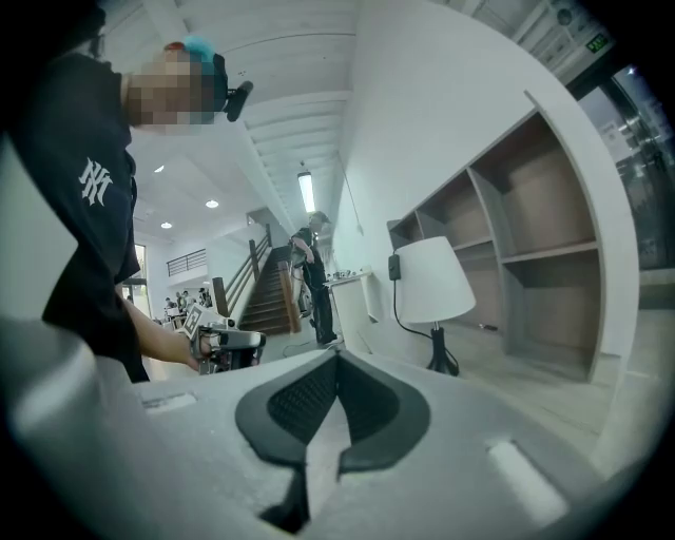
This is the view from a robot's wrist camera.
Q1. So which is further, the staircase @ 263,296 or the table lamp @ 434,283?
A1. The staircase is farther.

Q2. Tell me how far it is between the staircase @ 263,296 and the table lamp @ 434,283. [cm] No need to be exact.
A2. Roughly 331 cm.

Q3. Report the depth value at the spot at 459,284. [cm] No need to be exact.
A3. The depth is 29 cm.

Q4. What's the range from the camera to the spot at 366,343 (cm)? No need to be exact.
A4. Looks like 69 cm.

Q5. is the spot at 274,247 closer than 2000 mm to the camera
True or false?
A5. False

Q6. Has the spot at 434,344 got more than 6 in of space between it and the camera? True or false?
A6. True

